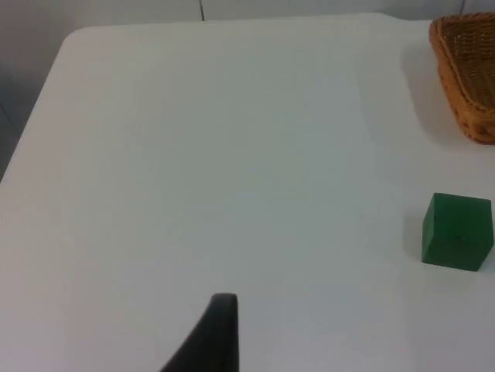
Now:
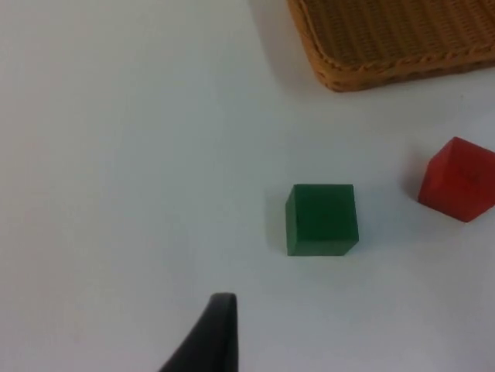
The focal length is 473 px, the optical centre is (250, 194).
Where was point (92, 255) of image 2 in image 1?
[251, 232]
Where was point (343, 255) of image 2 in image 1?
[477, 270]
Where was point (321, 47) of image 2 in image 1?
[467, 95]
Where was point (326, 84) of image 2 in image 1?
[470, 135]
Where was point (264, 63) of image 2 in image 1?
[412, 117]
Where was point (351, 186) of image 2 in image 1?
[489, 202]
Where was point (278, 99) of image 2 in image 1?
[423, 143]
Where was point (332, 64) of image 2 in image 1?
[476, 107]
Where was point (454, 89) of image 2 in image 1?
out of view
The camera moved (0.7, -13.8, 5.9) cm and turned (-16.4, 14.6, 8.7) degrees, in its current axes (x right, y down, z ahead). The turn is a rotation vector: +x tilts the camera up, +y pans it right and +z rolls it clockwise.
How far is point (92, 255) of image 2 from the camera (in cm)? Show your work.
Match in image 1: (251, 232)
Lens distortion: small
Without the rotation = (251, 232) rotated by (16.4, -14.6, -8.7) degrees = (122, 103)
Disparity in y = 103 − 255 = -152 px
Pixels from centre = 103 − 194 = -91 px
Depth = (focal length × move down − pixels from centre × move ahead) / disparity = (473 × (-13.8) − (-91) × 5.9) / (-152) = (-6527.4 − (-536.9)) / (-152) = -5990.5 / (-152) = 39.4 cm
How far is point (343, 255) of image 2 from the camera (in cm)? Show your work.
Match in image 1: (477, 270)
Lens distortion: small
Without the rotation = (477, 270) rotated by (16.4, -14.6, -8.7) degrees = (341, 109)
Disparity in y = 109 − 255 = -146 px
Pixels from centre = 109 − 194 = -85 px
Depth = (focal length × move down − pixels from centre × move ahead) / disparity = (473 × (-13.8) − (-85) × 5.9) / (-146) = (-6527.4 − (-501.5)) / (-146) = -6025.9 / (-146) = 41.3 cm
